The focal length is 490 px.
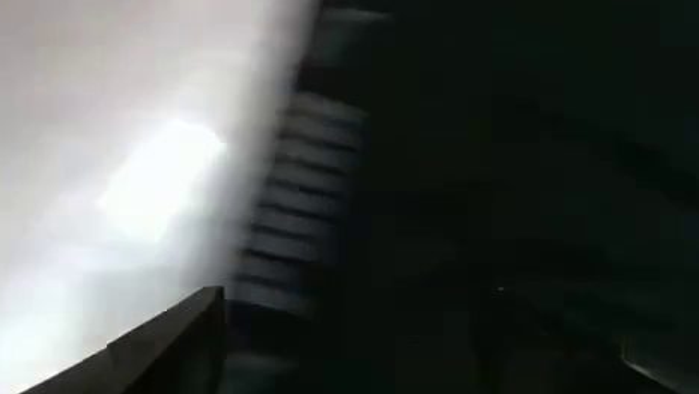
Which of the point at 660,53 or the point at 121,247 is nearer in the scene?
the point at 121,247

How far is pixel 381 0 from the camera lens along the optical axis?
0.20m

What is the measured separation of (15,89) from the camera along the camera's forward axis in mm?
154

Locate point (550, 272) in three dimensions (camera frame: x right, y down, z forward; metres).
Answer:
(0.080, 0.030, 0.200)

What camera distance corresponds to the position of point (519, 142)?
20.4 centimetres

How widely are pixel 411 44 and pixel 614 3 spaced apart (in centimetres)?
9.6

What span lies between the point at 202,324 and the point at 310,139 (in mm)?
109

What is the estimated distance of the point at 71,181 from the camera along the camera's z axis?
15.6 centimetres

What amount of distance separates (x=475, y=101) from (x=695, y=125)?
4.01 inches

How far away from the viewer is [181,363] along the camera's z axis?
0.242ft

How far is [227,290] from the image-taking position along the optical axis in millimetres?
167

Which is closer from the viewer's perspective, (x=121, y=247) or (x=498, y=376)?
(x=498, y=376)

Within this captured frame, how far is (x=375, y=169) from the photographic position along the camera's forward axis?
7.38 inches

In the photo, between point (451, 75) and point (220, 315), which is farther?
point (451, 75)

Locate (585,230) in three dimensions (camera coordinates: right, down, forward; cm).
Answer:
(9.5, 1.4, 20.6)

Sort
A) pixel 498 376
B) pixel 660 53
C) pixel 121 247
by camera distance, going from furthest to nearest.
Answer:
1. pixel 660 53
2. pixel 121 247
3. pixel 498 376

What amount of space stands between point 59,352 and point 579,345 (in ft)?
0.50

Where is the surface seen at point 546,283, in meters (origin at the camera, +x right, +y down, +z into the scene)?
(0.078, 0.035, 0.199)

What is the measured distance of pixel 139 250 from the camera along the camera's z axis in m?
0.16

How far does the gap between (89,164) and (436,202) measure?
0.415 feet

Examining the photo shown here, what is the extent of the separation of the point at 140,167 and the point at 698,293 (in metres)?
0.23

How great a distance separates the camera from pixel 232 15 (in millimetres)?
177

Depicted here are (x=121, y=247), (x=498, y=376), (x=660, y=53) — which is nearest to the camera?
(x=498, y=376)
